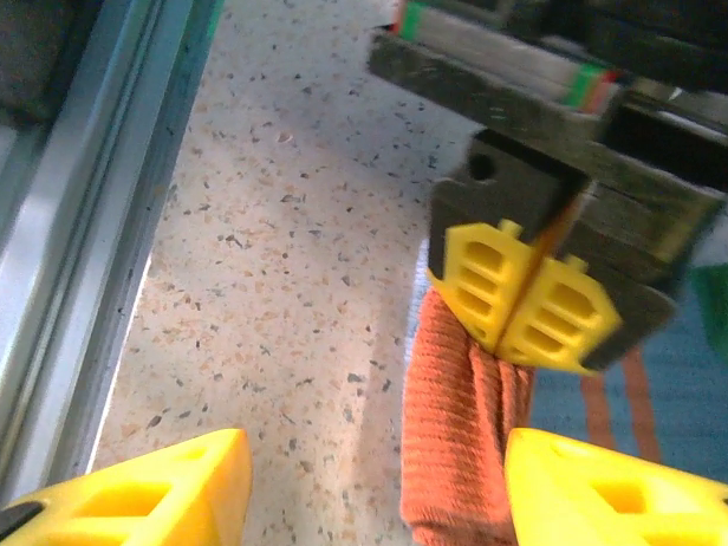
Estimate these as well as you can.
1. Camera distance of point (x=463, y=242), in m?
0.109
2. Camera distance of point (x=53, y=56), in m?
0.144
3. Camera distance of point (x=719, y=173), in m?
0.072
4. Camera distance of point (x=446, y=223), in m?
0.109
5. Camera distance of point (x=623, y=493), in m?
0.070
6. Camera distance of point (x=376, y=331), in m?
0.152
